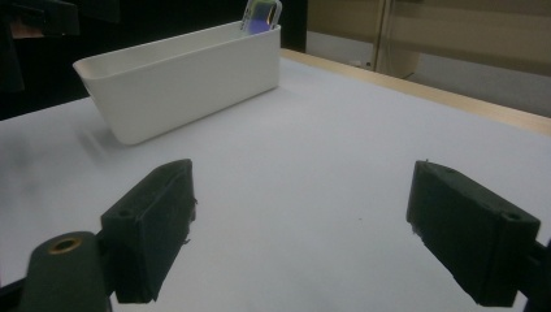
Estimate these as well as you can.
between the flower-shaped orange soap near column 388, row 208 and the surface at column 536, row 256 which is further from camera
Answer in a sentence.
I can't spot any flower-shaped orange soap.
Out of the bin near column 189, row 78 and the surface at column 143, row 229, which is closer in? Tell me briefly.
Should be the surface at column 143, row 229.
